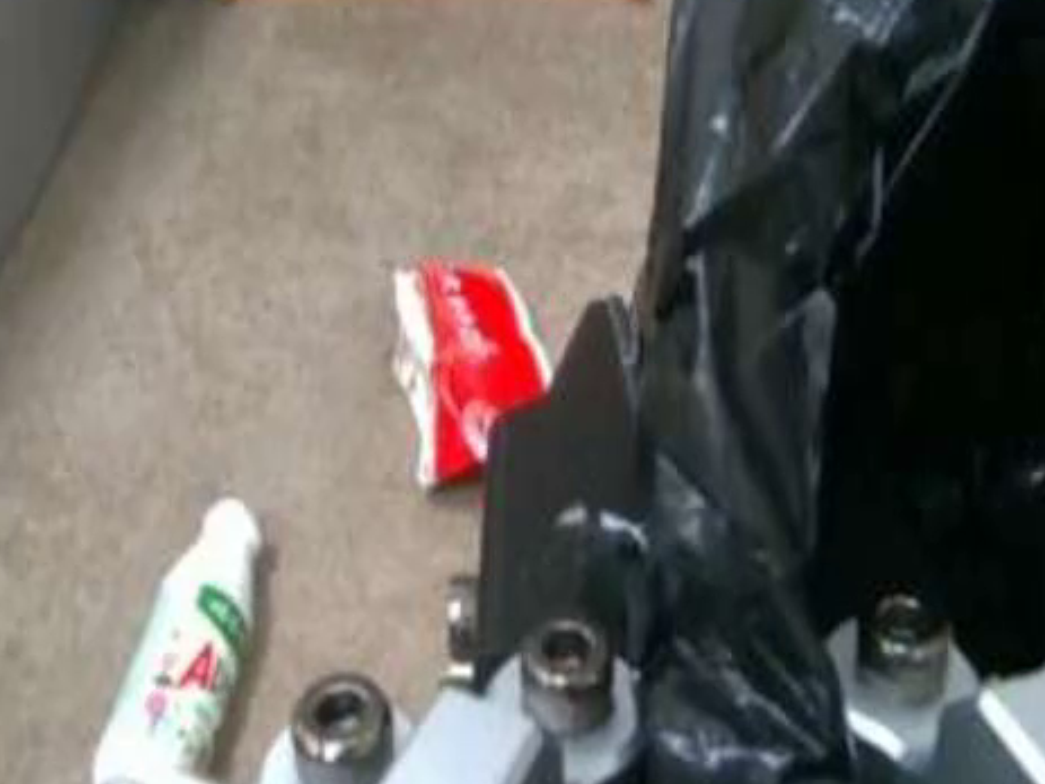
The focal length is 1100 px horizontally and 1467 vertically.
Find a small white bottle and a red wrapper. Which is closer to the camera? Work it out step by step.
Small white bottle: pixel (181, 665), depth ≈ 51.0 cm
Red wrapper: pixel (463, 360), depth ≈ 63.1 cm
Depths: 51.0 < 63.1
Closer to the camera: small white bottle
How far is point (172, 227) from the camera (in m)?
0.798
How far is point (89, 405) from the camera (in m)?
0.692
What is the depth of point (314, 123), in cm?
85.9
